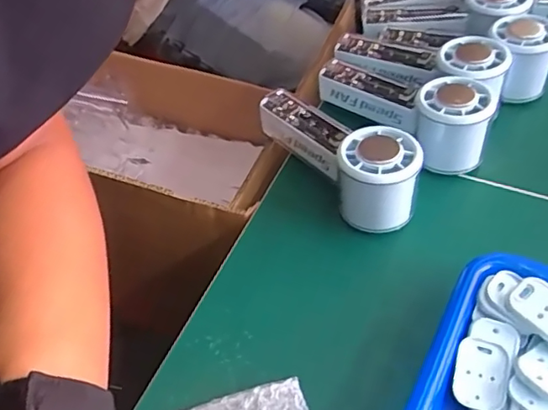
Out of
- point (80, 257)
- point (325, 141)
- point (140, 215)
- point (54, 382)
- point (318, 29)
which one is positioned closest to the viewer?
point (54, 382)

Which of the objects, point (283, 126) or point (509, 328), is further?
point (283, 126)

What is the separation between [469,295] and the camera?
13.64 inches

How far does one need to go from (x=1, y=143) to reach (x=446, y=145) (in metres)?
0.307

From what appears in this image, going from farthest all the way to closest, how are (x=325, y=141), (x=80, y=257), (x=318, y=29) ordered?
(x=318, y=29) > (x=325, y=141) > (x=80, y=257)

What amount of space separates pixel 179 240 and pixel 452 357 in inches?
9.44

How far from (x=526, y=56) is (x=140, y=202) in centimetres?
34.1

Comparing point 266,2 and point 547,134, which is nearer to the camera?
point 547,134

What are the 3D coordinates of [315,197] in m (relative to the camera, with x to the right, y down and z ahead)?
(0.033, -0.006, 0.433)

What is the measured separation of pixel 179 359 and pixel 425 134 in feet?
0.809

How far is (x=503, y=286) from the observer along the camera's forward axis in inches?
13.62

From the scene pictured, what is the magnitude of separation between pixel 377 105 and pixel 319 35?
1.286 feet

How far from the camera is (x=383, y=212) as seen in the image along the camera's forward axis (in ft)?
1.277

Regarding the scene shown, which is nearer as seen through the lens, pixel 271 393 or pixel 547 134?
pixel 271 393

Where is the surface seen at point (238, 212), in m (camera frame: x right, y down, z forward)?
(-0.028, 0.006, 0.428)

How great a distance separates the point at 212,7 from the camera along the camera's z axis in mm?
854

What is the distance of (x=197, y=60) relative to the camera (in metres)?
0.900

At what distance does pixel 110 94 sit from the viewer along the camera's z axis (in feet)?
2.720

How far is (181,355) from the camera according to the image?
13.96 inches

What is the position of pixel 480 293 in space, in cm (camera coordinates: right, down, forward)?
(12.9, 5.5, 34.6)

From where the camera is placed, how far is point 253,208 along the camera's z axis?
1.412ft

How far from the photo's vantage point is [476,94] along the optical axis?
0.413 m

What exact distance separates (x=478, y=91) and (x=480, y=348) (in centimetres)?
19.7
